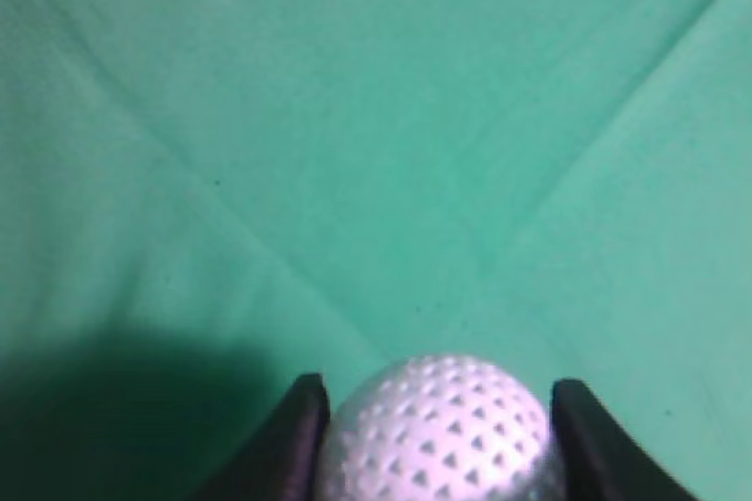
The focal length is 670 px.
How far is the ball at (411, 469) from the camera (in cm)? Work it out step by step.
Physical size ~ 3.5 cm
Edge pixels: (318, 469), (563, 469)
Size in the image = 563 - 318 = 245 px
Depth = focal length * physical size / size in the image = 670 * 3.5 / 245 = 9.6 cm
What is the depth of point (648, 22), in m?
0.247
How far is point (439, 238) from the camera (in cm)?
23.2
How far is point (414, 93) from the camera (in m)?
0.241
